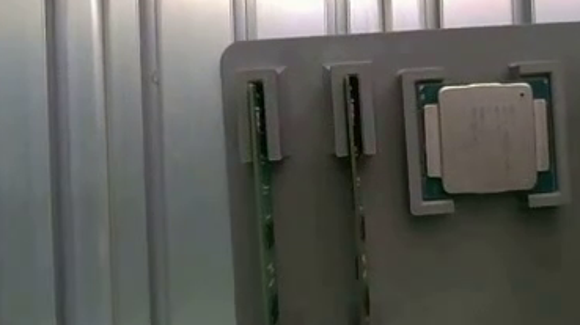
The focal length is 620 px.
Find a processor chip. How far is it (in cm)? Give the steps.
Location: (486, 120)
Edges: (485, 83), (488, 191)
Size in pixels = √((488 − 485)² + (191 − 83)²) = 108 px
Actual size ≈ 4.3 cm
Distance = focal length × actual size ÷ size in pixels = 620 × 4.3 ÷ 108 = 24.7 cm
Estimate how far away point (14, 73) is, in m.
0.259
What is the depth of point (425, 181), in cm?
24.7
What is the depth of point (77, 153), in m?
0.260
